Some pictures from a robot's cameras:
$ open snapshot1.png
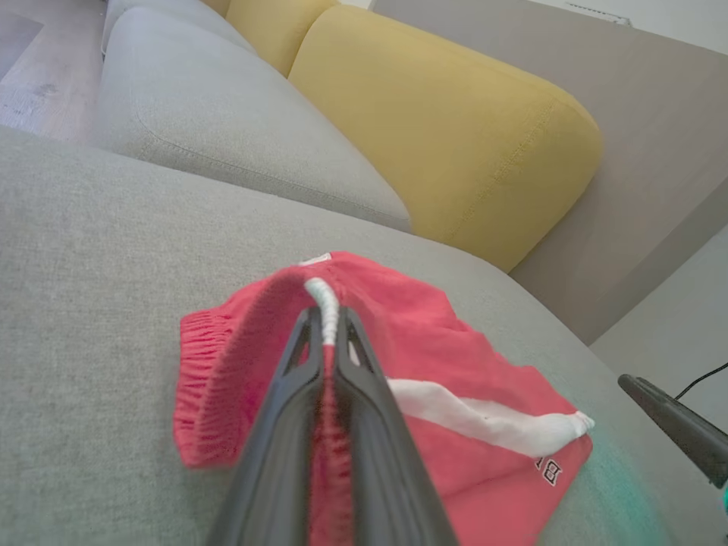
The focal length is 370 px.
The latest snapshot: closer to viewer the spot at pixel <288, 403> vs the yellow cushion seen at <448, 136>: spot at pixel <288, 403>
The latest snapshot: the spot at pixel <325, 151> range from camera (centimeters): 71.0
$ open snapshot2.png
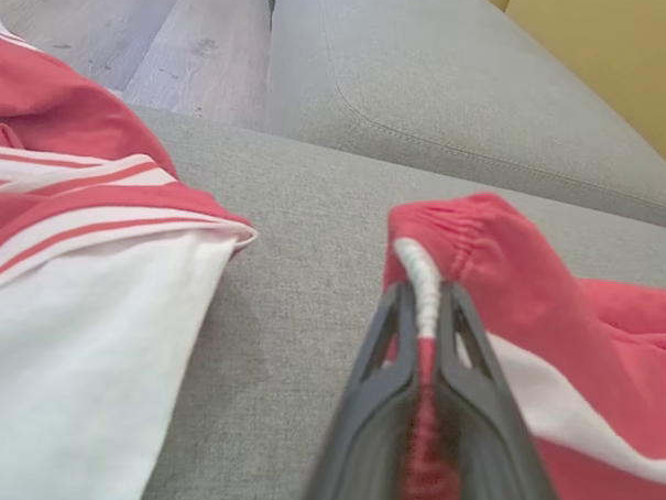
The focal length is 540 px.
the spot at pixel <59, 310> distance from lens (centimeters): 16.0
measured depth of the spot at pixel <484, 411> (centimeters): 7.1
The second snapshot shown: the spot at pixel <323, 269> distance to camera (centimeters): 24.9
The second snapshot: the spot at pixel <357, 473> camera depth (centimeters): 6.7
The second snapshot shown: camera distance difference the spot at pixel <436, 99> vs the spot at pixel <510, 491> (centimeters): 53.9
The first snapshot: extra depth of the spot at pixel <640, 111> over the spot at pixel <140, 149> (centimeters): 39.2
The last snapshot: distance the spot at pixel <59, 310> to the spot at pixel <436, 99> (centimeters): 51.5
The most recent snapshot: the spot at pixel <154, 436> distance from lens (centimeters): 15.0
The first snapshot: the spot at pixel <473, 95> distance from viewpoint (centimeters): 80.7
